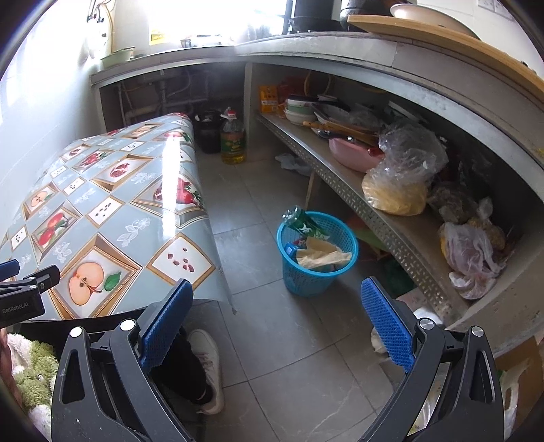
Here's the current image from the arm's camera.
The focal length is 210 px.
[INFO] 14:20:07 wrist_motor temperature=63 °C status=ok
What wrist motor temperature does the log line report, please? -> 63 °C
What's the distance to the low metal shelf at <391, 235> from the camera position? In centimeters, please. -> 46.6 cm.
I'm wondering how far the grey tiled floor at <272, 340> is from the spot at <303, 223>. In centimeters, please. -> 38.1 cm.
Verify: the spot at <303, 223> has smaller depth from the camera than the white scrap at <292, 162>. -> Yes.
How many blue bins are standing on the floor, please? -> One
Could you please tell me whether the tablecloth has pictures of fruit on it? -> Yes, it does
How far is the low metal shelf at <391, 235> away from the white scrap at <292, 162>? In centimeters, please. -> 94.0 cm.
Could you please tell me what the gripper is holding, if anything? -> Nothing
